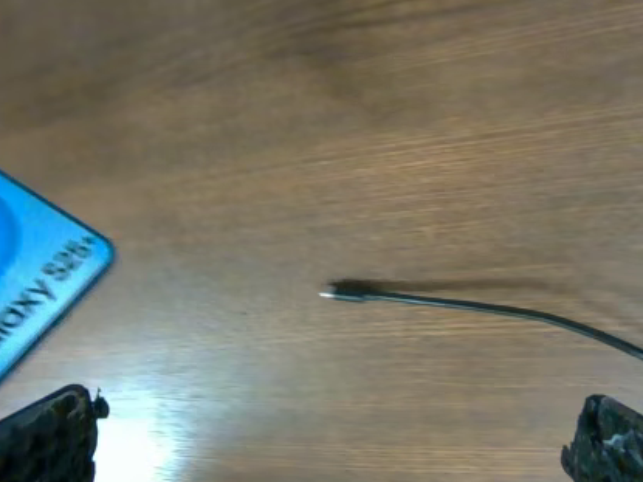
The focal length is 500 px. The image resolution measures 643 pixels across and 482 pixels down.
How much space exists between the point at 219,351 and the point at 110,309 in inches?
3.43

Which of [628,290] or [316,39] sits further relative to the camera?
[316,39]

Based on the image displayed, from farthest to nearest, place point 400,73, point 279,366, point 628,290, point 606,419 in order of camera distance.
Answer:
point 279,366
point 400,73
point 628,290
point 606,419

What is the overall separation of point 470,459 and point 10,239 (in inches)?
9.55

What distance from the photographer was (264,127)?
30.6 centimetres

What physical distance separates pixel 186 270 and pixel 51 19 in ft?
0.689

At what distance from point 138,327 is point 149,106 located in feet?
0.482

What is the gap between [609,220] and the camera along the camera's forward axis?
0.243 m

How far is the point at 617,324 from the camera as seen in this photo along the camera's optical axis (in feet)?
0.796

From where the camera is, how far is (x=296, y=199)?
11.79 inches

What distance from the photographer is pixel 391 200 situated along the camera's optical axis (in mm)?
280

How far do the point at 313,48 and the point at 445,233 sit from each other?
0.132 meters

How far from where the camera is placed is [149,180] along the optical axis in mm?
335

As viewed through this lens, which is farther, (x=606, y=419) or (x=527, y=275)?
(x=527, y=275)

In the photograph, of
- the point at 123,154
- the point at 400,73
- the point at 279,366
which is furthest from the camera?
the point at 123,154

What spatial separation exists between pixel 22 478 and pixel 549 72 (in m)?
0.266

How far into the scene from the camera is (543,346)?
255 mm

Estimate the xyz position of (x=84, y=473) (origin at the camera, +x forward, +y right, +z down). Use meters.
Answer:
(0.095, -0.044, 0.043)

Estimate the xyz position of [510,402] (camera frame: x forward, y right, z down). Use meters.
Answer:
(0.261, 0.099, 0.084)

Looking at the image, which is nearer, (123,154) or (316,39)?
(316,39)

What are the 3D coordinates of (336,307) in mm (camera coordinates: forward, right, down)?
(292, 9, 38)

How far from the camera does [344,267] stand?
0.290 meters

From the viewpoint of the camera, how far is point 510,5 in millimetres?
256
